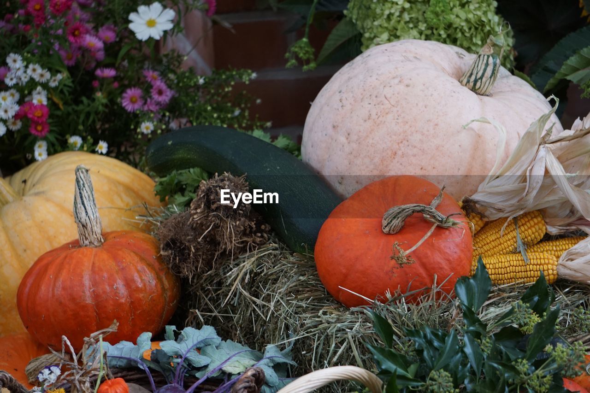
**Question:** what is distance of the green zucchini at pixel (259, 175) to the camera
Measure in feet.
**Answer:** 4.1

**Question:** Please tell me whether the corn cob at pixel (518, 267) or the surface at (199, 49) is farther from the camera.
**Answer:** surface at (199, 49)

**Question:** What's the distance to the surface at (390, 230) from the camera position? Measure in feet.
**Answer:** 3.6

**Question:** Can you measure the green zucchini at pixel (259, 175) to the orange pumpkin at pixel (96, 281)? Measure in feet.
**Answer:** 0.9

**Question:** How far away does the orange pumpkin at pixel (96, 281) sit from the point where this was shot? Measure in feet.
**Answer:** 3.9

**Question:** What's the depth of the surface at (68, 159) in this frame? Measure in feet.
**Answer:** 4.7

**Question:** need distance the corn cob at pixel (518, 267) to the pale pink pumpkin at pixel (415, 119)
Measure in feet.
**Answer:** 0.8

